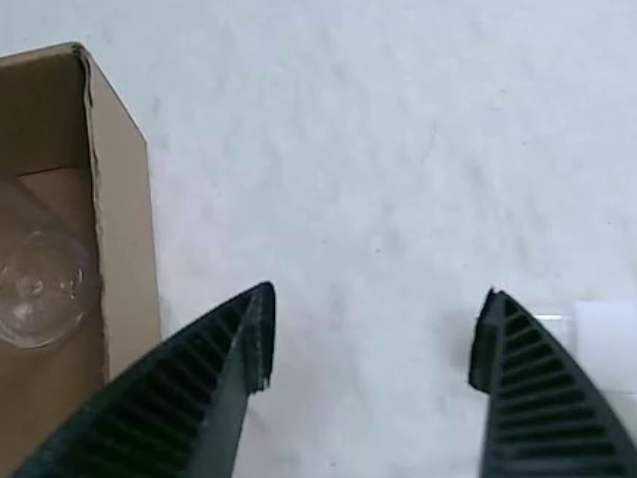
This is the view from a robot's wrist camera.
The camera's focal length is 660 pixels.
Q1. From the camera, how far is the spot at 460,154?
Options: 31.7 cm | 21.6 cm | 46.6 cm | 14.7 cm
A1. 21.6 cm

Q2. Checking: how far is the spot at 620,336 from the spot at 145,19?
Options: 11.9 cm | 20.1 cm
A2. 20.1 cm

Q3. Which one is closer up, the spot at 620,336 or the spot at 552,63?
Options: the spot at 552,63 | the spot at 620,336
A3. the spot at 620,336

